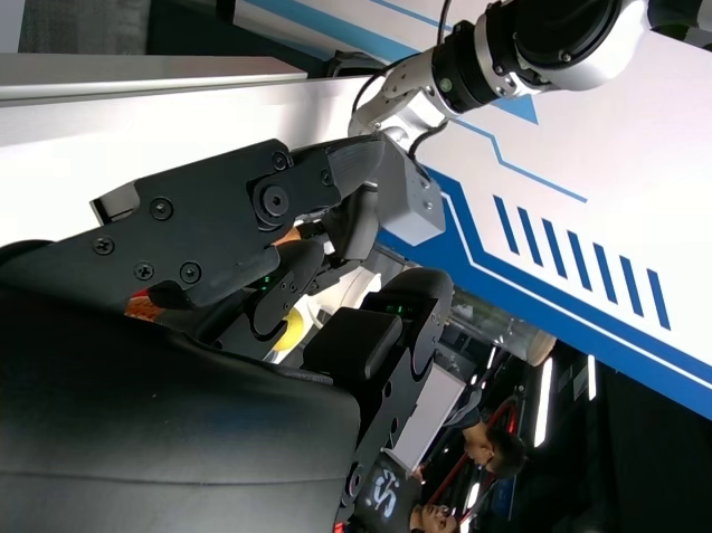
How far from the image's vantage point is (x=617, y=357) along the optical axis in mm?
1096

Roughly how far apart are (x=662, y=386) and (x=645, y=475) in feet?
7.123

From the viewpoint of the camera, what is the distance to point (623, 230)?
100.2 centimetres

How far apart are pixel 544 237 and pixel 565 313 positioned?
211 millimetres

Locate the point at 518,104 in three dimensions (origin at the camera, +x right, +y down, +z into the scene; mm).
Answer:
(368, -368, 995)

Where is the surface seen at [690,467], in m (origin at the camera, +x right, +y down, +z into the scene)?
(1.891, 1.139, 2.440)

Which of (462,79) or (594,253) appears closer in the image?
(462,79)

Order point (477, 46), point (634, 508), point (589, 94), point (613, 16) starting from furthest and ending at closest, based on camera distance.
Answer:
point (634, 508)
point (589, 94)
point (477, 46)
point (613, 16)

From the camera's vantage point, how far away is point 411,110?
388mm

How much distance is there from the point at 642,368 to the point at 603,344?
0.332 ft

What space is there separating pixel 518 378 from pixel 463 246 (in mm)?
4372

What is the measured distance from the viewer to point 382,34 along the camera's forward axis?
1005 millimetres

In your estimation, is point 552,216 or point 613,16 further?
point 552,216

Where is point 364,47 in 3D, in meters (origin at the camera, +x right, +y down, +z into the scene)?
(0.021, -0.517, 1.038)

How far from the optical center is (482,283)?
1.240m

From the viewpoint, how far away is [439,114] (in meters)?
0.401

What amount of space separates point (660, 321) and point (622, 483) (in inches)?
95.00

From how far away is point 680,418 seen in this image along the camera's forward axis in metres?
2.735

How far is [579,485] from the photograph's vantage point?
3.140m

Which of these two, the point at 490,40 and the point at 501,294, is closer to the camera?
the point at 490,40

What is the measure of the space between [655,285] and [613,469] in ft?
8.505

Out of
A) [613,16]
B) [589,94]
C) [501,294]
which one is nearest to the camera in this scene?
[613,16]

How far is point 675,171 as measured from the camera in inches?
35.36
